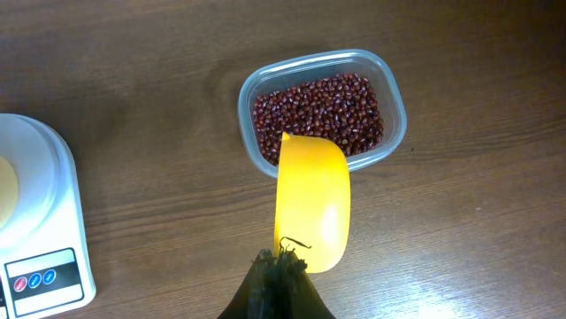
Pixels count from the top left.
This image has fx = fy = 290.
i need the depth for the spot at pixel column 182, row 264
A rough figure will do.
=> It's 13 in away.
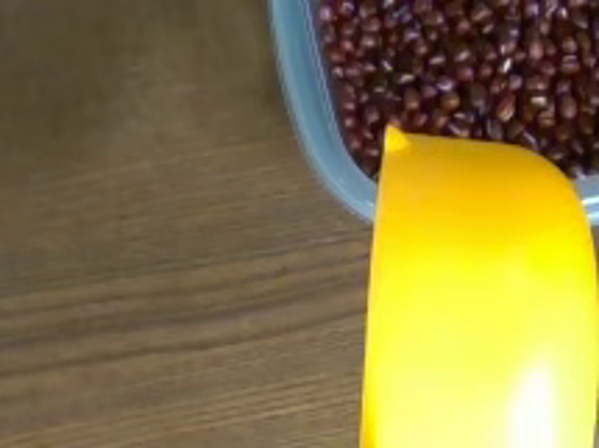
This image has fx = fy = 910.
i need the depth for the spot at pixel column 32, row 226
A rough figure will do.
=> It's 13 in away.
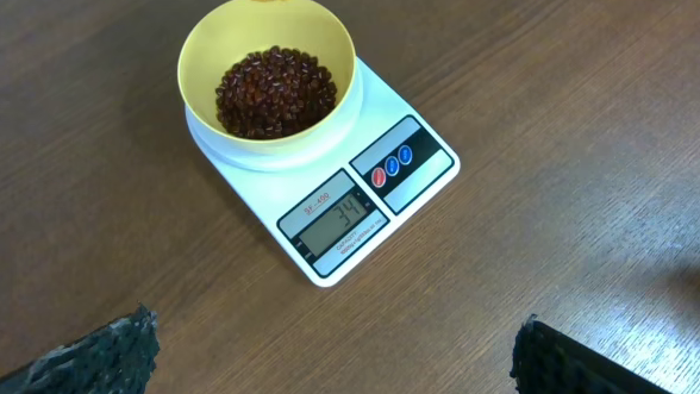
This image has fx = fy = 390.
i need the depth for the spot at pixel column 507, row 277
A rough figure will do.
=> It's 12 in away.
